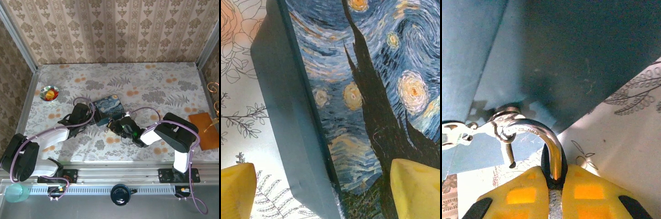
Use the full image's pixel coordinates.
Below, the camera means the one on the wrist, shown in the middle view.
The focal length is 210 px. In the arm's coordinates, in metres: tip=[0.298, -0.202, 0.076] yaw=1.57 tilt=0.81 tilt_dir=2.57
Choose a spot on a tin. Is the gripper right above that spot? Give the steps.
Tin: pixel (386, 74)
Going straight down, the gripper lands at: (322, 172)
Error right in the picture ≈ 0.026 m
Error up in the picture ≈ 0.045 m
Picture right, in the arm's axes = (cos(yaw), sin(yaw)) = (cos(1.57), sin(1.57)) = (0.001, 1.000)
Picture up, in the arm's axes = (-sin(yaw), cos(yaw)) = (-1.000, 0.001)
Move = error right × picture right + error up × picture up = 0.026 × (0.001, 1.000) + 0.045 × (-1.000, 0.001) = (-0.045, 0.026) m
Target = tip + move = (0.298, -0.202) + (-0.045, 0.026) = (0.253, -0.176) m
Length of the move = √((-0.045)² + 0.026²) = 0.052 m
Lined up (within 0.02 m)? 0.052 ≥ 0.02, so no
